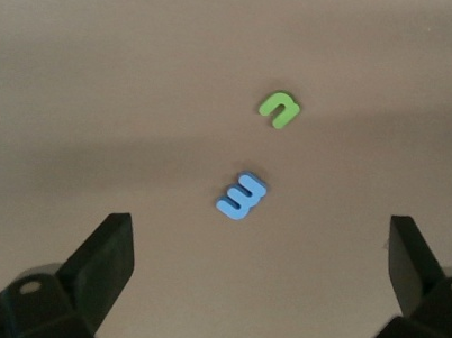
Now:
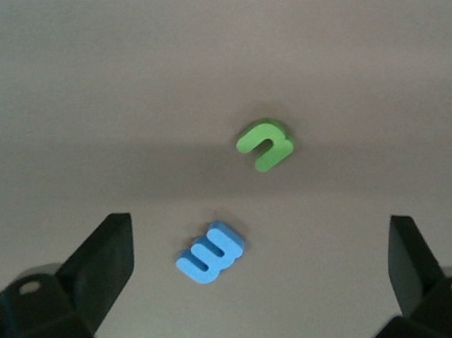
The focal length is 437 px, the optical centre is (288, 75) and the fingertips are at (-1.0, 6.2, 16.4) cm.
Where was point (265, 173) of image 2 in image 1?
[280, 129]
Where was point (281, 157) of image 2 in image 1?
[292, 116]
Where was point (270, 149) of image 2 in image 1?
[283, 111]
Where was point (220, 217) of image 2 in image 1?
[248, 167]
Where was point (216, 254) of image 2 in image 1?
[246, 195]
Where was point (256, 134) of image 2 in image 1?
[273, 101]
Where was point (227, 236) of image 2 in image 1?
[254, 180]
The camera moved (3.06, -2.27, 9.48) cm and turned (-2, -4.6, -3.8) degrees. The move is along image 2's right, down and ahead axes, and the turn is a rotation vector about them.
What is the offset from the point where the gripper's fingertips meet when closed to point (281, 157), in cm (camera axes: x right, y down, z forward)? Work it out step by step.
Match in image 1: (292, 116)
Lens distortion: small
Without the rotation = (292, 116) rotated by (2, 4.6, 3.8) degrees = (325, 102)
Shift in y = 102 - 157 = -55 px
Pixels from centre = 102 - 75 = 27 px
Depth = (focal length * move down - pixels from centre * move ahead) / shift = (437 * (-2.27) - 27 * 9.48) / (-55) = (-991.99 - 255.96) / (-55) = -1247.95 / (-55) = 22.7 cm
Right of the camera = (x - centre x) * depth / focal length = (281 - 288) * 22.7 / 437 = -0.4 cm
Down from the camera = (y - centre y) * depth / focal length = (157 - 75) * 22.7 / 437 = 4.3 cm
Offset = (right, down, depth) - fingertips = (-0.4, 4.3, 22.7) - (-1.0, 6.2, 16.4) = (0.6, -1.9, 6.3) cm
Between the fingers? no
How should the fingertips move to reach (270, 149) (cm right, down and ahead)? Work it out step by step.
Match in image 1: (283, 111)
Lens distortion: small
Without the rotation = (283, 111) rotated by (2, 4.6, 3.8) degrees = (316, 96)
Shift in y = 96 - 149 = -53 px
Pixels from centre = 96 - 75 = 21 px
Depth = (focal length * move down - pixels from centre * move ahead) / shift = (437 * (-2.27) - 21 * 9.48) / (-53) = (-991.99 - 199.08) / (-53) = -1191.07 / (-53) = 22.5 cm
Right of the camera = (x - centre x) * depth / focal length = (270 - 288) * 22.5 / 437 = -0.9 cm
Down from the camera = (y - centre y) * depth / focal length = (149 - 75) * 22.5 / 437 = 3.8 cm
Offset = (right, down, depth) - fingertips = (-0.9, 3.8, 22.5) - (-1.0, 6.2, 16.4) = (0.1, -2.4, 6.1) cm
Between the fingers? no
